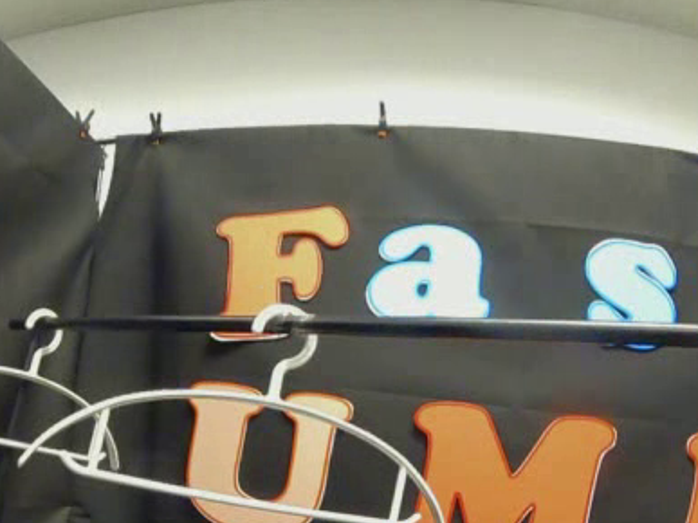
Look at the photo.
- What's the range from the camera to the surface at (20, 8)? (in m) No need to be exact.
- 2.2 metres
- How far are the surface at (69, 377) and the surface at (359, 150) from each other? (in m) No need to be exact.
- 0.8 metres
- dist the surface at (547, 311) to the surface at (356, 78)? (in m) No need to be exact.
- 1.5 metres
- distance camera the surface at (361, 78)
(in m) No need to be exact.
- 2.1 metres
